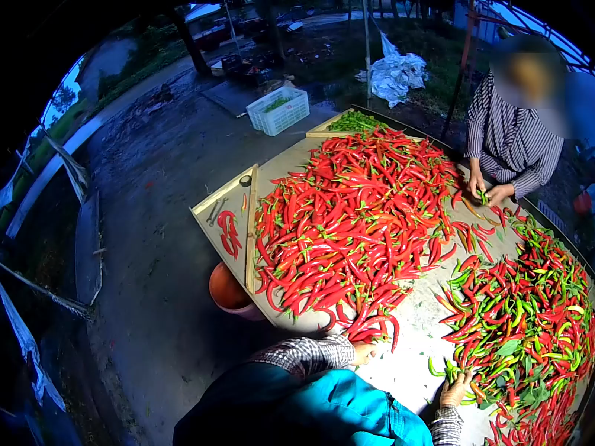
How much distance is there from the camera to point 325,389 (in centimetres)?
22.7

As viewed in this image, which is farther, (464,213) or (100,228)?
(100,228)

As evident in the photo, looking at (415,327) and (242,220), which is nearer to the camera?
(415,327)

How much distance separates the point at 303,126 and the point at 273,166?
1.638 meters

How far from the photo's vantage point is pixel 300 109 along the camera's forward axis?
2365 mm

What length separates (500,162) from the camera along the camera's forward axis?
668 mm

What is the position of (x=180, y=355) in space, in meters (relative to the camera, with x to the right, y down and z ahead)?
(-0.828, 0.930, 1.256)

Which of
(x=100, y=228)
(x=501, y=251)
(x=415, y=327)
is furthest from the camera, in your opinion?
(x=100, y=228)

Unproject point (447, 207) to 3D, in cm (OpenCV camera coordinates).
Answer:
(60.1, -6.4, 77.8)

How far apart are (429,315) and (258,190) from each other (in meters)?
0.848

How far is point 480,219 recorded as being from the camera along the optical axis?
2.459ft

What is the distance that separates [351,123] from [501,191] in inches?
35.05

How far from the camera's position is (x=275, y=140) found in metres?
2.446

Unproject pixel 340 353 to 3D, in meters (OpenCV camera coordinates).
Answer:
(0.096, 0.294, 0.452)

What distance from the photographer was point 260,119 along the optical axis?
232.6 cm

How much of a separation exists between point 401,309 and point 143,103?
265.89 inches

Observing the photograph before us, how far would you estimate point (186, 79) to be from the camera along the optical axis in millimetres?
4695

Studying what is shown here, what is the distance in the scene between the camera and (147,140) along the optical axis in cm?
314.6

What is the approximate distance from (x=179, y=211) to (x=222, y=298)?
3.876ft

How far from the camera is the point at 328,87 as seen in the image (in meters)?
4.173

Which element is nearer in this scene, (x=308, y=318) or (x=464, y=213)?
(x=308, y=318)

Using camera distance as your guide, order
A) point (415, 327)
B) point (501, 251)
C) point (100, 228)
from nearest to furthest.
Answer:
point (415, 327), point (501, 251), point (100, 228)

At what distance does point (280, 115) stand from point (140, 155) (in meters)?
2.411
